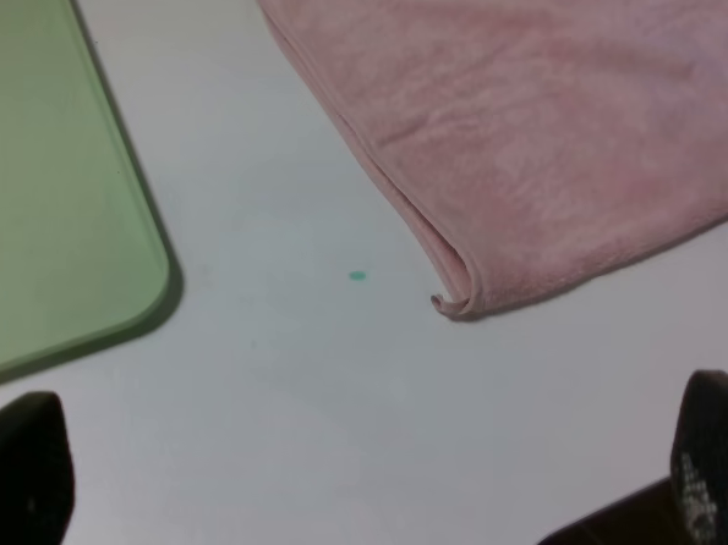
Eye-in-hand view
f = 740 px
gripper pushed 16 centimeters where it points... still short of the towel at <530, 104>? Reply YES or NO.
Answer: YES
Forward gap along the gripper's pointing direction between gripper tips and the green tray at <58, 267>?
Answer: 26.4 centimeters
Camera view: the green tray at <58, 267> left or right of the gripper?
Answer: left
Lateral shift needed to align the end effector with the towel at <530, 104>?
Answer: right 12.1 centimeters
